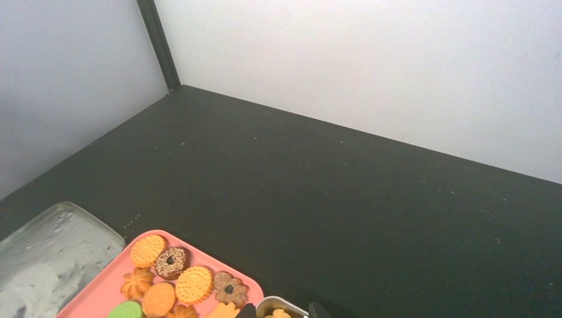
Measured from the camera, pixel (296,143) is 57.2cm away.
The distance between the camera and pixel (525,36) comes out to 37.4cm.
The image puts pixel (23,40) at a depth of 53.2cm.
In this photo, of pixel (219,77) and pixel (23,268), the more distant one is pixel (219,77).
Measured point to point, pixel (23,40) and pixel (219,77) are 38.3cm apart.
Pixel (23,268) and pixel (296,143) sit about 47.2cm from each other.
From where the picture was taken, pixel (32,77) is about 55.8cm away.
